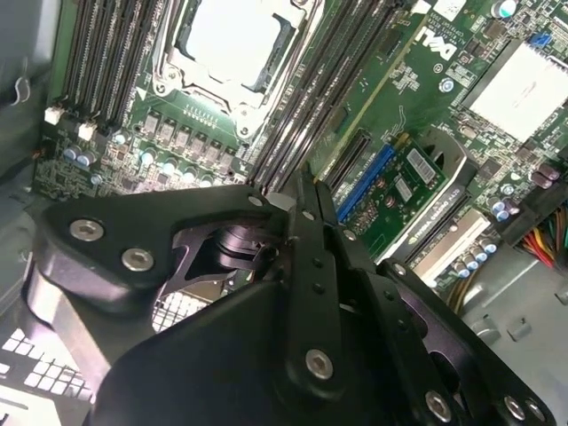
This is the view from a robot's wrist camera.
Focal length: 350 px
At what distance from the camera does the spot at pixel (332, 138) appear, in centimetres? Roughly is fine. Somewhere near 22 centimetres.
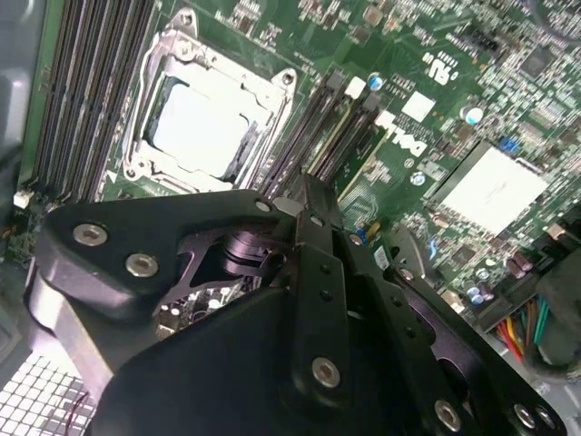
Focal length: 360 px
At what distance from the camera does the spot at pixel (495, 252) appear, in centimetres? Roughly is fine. Somewhere near 23 centimetres.
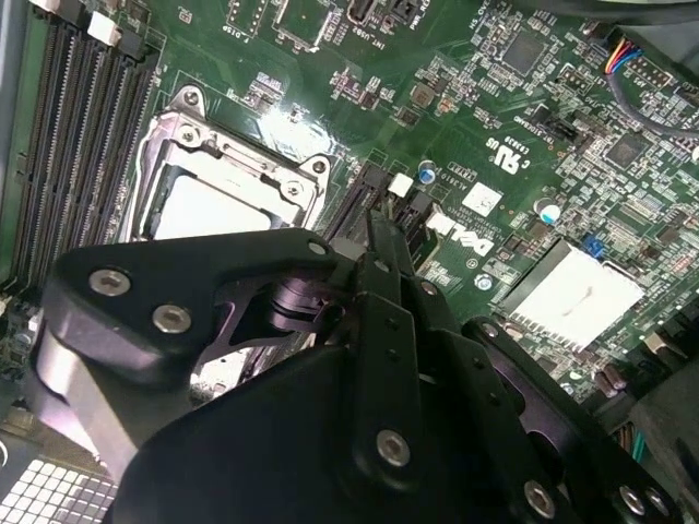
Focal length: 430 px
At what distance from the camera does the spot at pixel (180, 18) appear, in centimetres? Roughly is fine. Somewhere near 15 centimetres.
